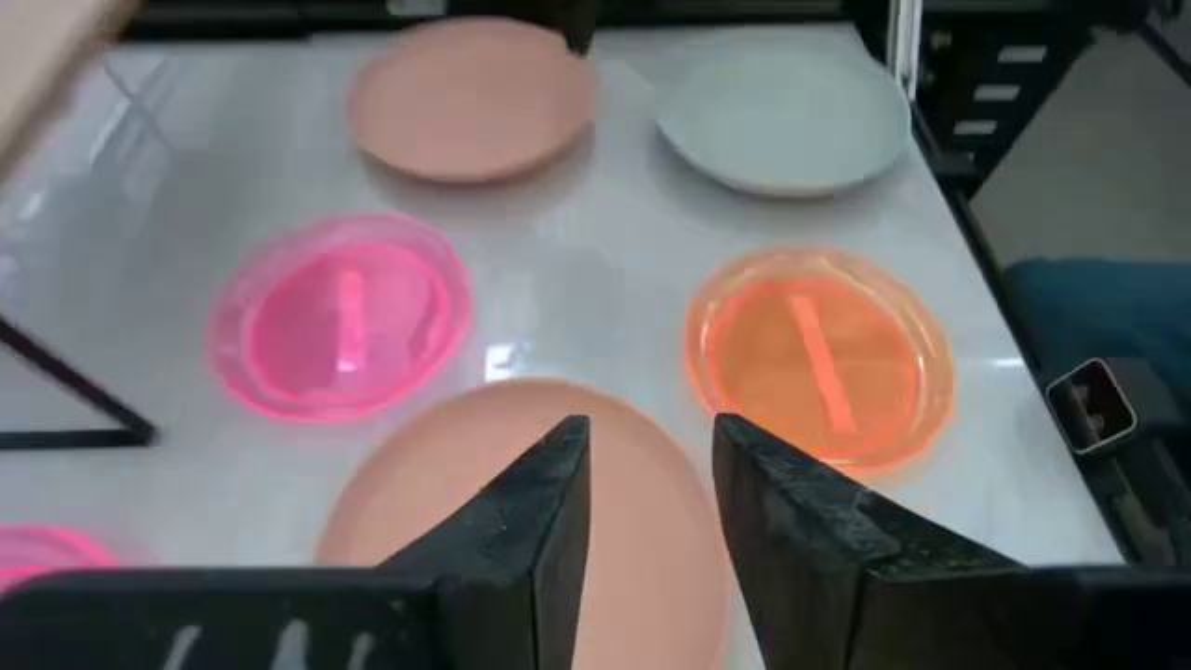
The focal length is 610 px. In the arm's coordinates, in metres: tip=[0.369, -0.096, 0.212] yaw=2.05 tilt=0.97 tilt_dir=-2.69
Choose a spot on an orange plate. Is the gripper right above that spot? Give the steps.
Orange plate: at (816, 343)
Where the gripper would land: (607, 644)
Offset right in the picture ~ 0.128 m
Offset up in the picture ~ 0.166 m
Picture right, in the arm's axes = (cos(yaw), sin(yaw)) = (cos(2.05), sin(2.05)) = (-0.461, 0.887)
Picture up, in the arm's axes = (-sin(yaw), cos(yaw)) = (-0.887, -0.461)
Move = offset right * picture right + offset up * picture up = 0.128 * (-0.461, 0.887) + 0.166 * (-0.887, -0.461) = (-0.206, 0.037) m
Goal = tip + move = (0.369, -0.096) + (-0.206, 0.037) = (0.163, -0.059) m
Length of the move = sqrt((-0.206)**2 + 0.037**2) = 0.209 m
Lined up (within 0.02 m)? 0.209 >= 0.02, so no
